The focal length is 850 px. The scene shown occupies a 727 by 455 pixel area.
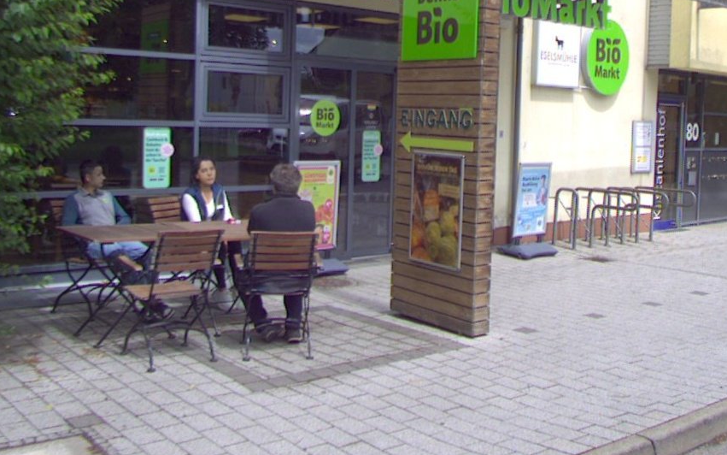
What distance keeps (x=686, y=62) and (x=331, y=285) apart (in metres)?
7.45

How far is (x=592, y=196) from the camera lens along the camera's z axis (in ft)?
40.6

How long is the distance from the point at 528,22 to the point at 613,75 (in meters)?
2.00

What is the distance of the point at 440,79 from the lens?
667 cm

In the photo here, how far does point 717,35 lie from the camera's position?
43.1 ft

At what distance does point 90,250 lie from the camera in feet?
20.7

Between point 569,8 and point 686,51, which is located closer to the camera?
point 569,8

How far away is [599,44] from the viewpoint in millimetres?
12281

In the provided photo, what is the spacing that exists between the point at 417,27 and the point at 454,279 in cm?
200

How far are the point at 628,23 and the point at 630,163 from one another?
2144 millimetres

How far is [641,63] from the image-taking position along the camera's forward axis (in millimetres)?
13275

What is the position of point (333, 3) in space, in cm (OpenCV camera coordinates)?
(-32, -242, 942)

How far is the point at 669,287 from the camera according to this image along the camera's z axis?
8726 millimetres

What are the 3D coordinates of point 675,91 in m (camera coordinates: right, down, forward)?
(6.46, -2.71, 17.03)

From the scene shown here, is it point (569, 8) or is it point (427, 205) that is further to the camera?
point (569, 8)

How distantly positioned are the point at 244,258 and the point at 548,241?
19.5 ft

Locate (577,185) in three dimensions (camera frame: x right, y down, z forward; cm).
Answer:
(319, -60, 1241)

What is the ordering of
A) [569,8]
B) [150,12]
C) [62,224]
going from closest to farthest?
1. [62,224]
2. [569,8]
3. [150,12]

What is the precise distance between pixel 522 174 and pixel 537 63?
1865 mm

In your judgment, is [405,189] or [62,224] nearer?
[62,224]

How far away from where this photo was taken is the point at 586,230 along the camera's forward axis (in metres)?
12.6

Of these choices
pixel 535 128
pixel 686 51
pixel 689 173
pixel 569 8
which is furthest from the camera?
pixel 689 173

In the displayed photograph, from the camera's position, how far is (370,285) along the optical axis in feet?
28.1
